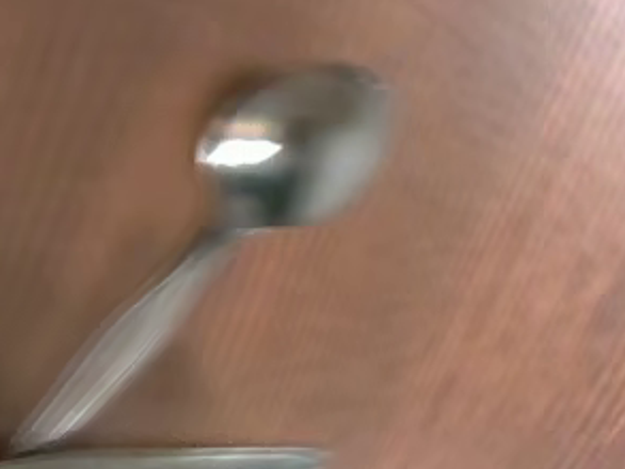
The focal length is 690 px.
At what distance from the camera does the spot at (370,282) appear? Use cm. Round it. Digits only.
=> 15
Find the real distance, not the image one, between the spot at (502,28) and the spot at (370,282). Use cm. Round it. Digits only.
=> 6
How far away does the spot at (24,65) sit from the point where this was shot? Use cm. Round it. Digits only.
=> 13
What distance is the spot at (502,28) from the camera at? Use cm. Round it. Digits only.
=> 14
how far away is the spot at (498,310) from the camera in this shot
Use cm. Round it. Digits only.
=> 15
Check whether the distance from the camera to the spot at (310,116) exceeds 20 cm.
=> No
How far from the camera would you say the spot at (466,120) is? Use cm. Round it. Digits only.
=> 14
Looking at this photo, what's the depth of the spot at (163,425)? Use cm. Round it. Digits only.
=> 16
